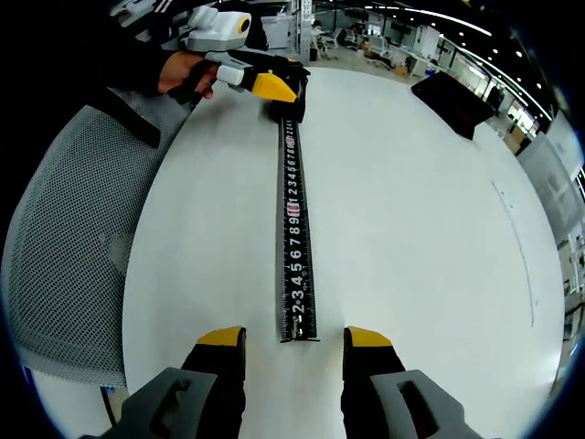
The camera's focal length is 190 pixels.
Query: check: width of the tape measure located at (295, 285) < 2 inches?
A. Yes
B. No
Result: A
